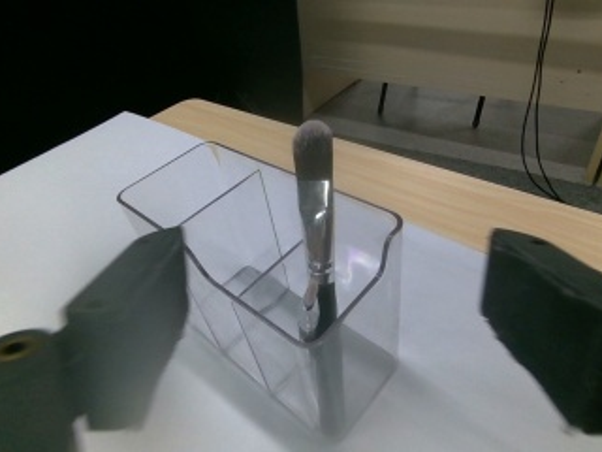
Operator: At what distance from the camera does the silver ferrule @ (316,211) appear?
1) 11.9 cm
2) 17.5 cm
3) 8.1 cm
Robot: 2
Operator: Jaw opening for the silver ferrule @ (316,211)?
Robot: 1.3 cm.
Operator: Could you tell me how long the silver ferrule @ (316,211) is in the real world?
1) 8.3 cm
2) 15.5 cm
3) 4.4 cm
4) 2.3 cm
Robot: 3
